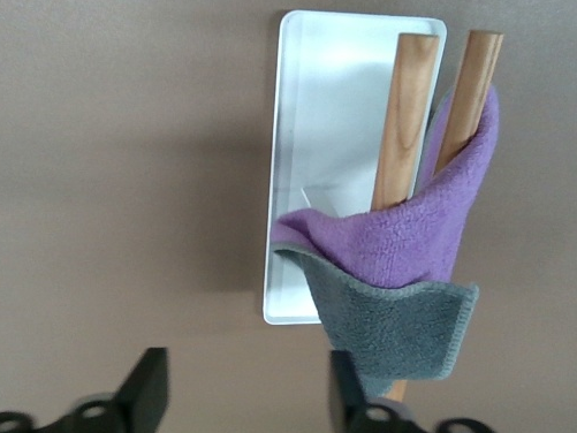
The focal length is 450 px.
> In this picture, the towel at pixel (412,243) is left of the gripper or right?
right
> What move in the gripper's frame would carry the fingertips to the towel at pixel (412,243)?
right 7.0 cm, then up 4.8 cm, then forward 3.7 cm
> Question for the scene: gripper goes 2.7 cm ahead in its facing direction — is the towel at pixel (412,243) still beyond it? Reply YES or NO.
YES
